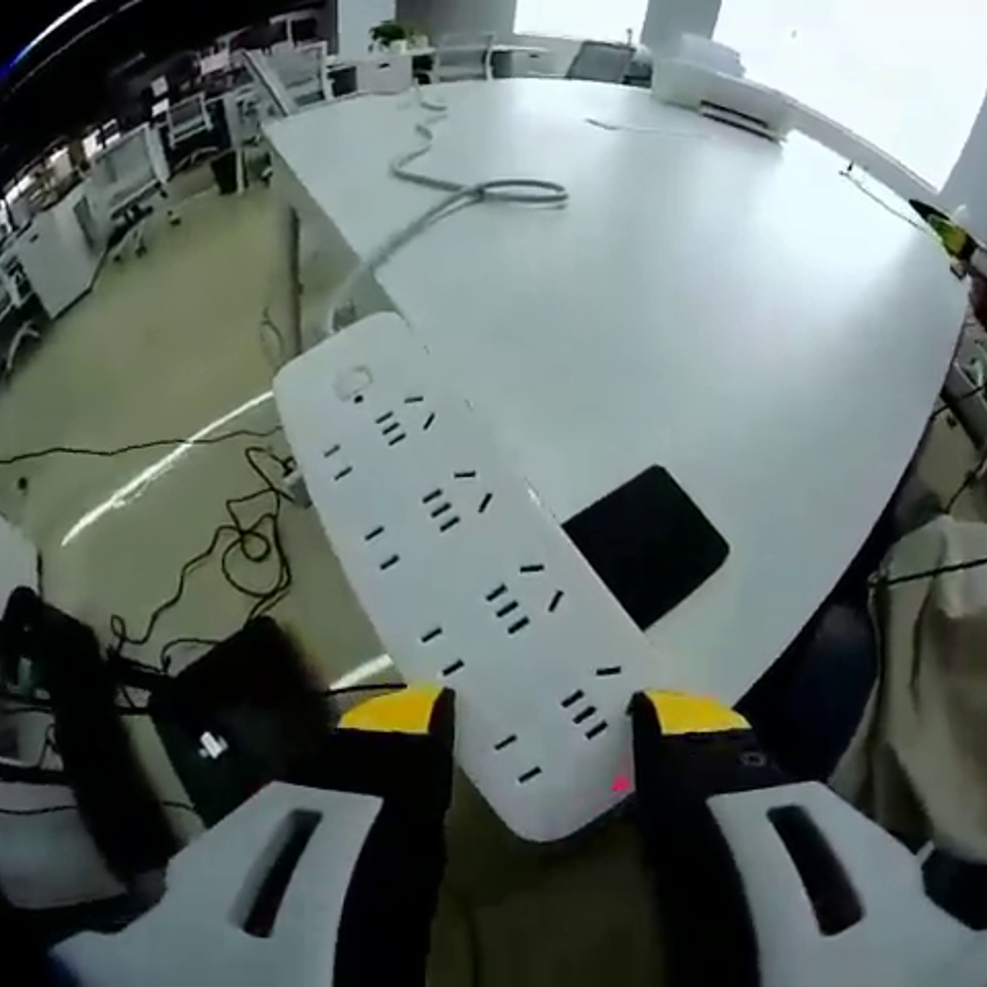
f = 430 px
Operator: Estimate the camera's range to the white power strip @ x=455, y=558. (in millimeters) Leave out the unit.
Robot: 142
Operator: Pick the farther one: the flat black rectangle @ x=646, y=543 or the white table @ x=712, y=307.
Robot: white table
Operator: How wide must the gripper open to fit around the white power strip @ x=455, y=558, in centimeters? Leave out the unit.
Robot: 7.1
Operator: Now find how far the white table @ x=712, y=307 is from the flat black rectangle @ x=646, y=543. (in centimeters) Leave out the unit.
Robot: 17.7
